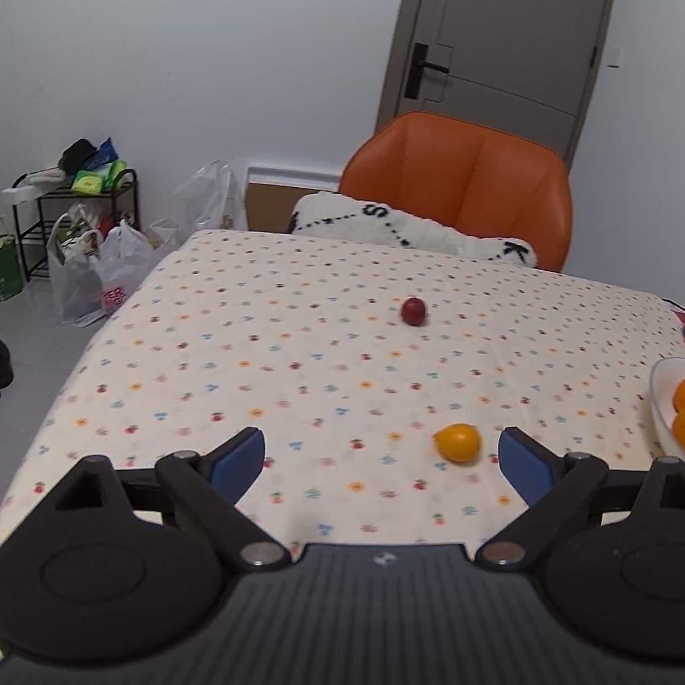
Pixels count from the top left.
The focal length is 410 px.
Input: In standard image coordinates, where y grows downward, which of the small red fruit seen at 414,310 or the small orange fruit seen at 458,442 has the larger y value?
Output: the small orange fruit
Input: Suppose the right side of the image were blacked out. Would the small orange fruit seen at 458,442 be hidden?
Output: yes
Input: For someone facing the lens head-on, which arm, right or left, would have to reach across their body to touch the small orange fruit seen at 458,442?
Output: right
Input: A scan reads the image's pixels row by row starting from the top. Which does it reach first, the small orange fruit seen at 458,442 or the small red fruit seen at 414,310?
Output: the small red fruit
